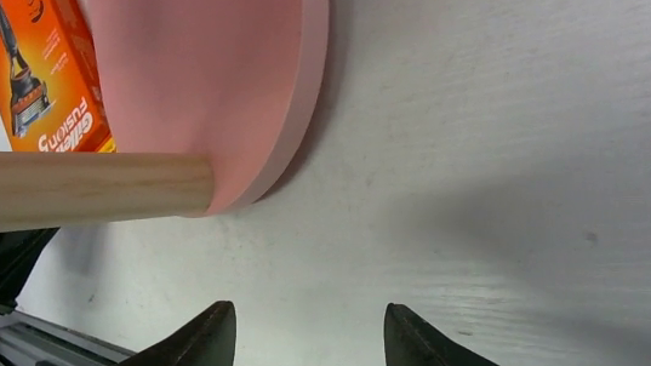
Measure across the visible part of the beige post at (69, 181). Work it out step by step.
Real size: about 2.7 cm
Edges: (69, 154), (69, 224)
Apparent size = 224 - 154 = 70 px
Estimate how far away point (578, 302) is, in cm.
15.1
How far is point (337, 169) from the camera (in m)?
0.210
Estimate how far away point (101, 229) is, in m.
0.386
